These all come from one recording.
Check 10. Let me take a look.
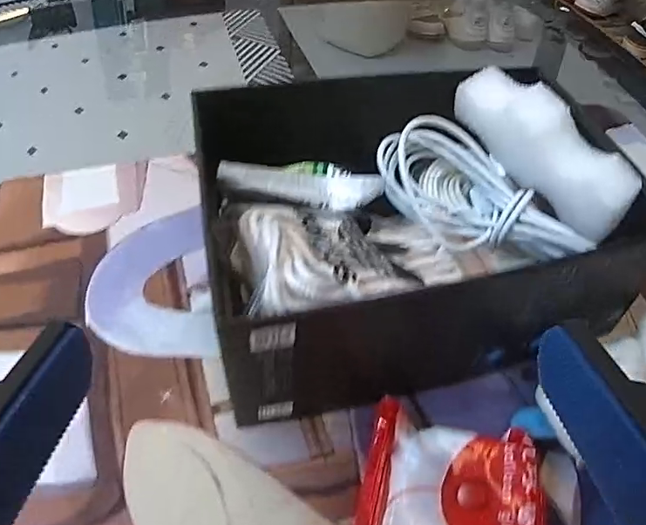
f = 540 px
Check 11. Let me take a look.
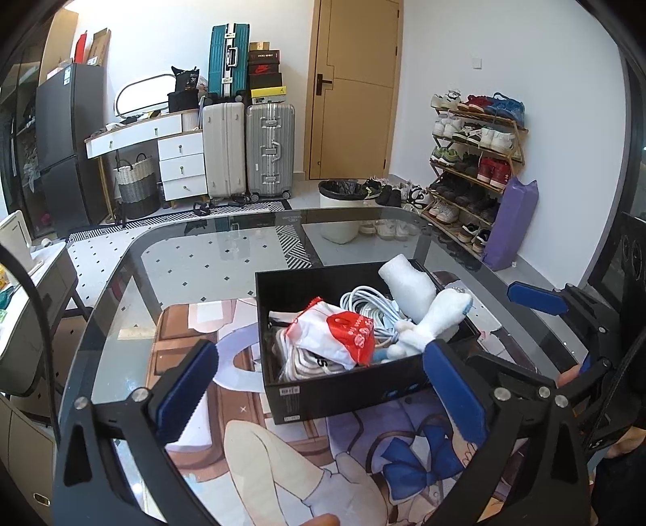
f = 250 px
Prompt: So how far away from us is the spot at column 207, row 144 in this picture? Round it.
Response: 144 cm

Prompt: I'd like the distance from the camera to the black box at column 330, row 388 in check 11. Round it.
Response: 15 cm

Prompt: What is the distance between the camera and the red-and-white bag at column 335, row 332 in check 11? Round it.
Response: 17 cm

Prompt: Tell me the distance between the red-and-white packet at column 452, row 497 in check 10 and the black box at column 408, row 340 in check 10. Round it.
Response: 6 cm

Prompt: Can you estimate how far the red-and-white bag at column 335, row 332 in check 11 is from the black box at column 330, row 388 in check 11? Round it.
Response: 4 cm

